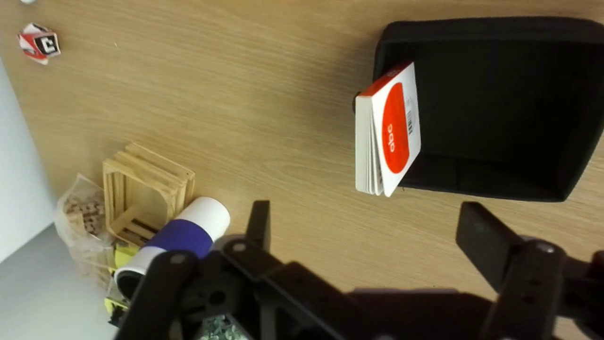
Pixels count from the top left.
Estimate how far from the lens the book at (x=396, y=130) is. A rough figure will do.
12 inches
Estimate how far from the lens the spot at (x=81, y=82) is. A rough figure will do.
19 inches
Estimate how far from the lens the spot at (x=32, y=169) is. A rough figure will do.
25 inches
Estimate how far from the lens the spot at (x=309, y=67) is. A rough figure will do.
14 inches
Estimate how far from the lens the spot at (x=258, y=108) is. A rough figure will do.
16 inches
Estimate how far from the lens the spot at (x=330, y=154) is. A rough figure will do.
16 inches
